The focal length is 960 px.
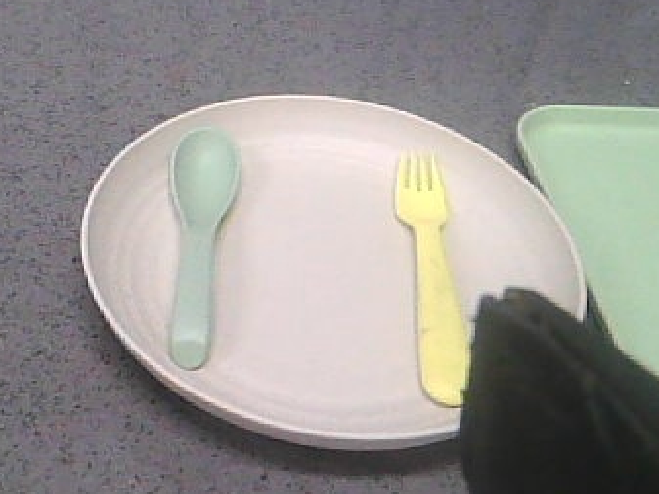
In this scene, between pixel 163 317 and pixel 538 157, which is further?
pixel 538 157

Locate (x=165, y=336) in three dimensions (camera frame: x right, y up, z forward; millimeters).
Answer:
(-71, -39, 415)

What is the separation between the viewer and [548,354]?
97 millimetres

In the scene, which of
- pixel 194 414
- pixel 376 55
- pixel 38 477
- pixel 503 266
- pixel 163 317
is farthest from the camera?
pixel 376 55

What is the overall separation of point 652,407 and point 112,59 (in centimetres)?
54.0

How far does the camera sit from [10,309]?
1.389ft

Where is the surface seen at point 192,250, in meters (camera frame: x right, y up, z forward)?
(-0.063, -0.002, 0.444)

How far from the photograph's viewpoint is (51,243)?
1.500 feet

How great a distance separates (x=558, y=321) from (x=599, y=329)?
0.372 meters

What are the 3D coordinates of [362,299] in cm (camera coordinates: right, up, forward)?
(1.5, -2.4, 45.3)

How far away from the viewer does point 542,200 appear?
47.6 cm

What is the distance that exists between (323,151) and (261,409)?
17.1 cm

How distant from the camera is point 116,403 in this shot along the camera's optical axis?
39.4 centimetres

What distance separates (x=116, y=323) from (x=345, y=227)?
0.144 meters

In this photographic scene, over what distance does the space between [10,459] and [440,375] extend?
0.174 m

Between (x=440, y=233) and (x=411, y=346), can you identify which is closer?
(x=411, y=346)

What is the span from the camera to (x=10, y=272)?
439 mm

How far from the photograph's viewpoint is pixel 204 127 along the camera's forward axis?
49.6cm

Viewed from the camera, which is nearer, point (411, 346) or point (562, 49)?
point (411, 346)

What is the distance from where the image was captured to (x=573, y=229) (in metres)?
0.510

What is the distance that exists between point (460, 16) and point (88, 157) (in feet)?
0.993

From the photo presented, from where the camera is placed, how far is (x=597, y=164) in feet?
1.820

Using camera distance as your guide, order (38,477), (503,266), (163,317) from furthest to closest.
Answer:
(503,266) → (163,317) → (38,477)
